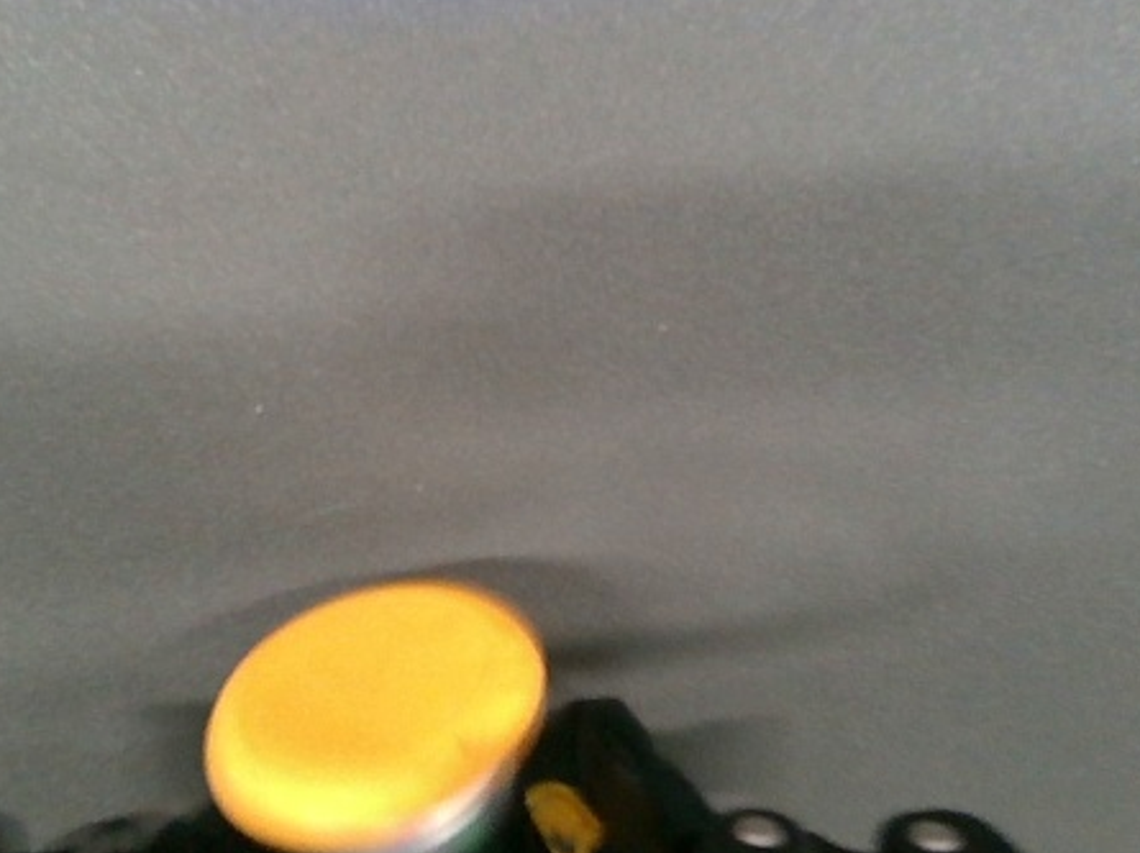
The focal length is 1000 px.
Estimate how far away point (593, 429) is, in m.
0.14
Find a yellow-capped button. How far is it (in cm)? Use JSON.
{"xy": [385, 708], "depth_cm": 11.9}
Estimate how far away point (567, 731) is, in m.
0.15
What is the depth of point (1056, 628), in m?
0.15
